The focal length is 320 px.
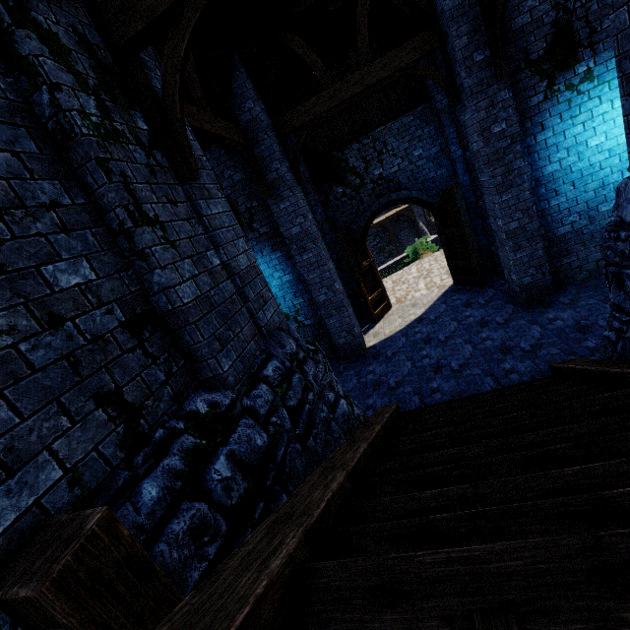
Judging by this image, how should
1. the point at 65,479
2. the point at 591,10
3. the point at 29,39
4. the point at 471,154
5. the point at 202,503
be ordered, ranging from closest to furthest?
the point at 65,479
the point at 202,503
the point at 29,39
the point at 591,10
the point at 471,154

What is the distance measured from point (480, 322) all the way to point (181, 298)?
811 centimetres

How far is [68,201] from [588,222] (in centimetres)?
1022

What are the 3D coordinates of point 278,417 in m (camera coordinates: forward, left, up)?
(3.16, 0.37, -1.03)

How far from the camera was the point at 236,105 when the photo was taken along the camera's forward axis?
7.82m

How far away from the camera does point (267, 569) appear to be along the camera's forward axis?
54.2 inches

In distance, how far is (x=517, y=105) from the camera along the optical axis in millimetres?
7145

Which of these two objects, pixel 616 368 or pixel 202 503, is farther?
pixel 616 368

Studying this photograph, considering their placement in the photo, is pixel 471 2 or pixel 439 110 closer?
pixel 471 2

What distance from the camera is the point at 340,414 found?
4398 mm

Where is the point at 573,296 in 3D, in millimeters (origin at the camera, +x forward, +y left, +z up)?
(7816, -6412, 452)

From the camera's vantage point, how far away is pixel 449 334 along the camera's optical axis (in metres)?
8.70

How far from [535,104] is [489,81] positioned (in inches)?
48.6

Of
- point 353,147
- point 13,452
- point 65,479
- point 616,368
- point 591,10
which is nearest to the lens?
point 13,452

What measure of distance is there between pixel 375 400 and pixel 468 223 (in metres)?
6.34

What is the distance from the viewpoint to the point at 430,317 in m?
10.1

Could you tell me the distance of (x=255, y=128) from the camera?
7.94 m

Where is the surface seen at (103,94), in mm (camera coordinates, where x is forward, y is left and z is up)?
(2746, 1841, 1927)

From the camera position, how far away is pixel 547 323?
287 inches

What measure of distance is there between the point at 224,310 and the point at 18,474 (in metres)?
2.02

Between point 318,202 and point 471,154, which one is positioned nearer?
point 471,154

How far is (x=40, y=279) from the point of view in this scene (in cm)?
204

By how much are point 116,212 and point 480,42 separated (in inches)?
321
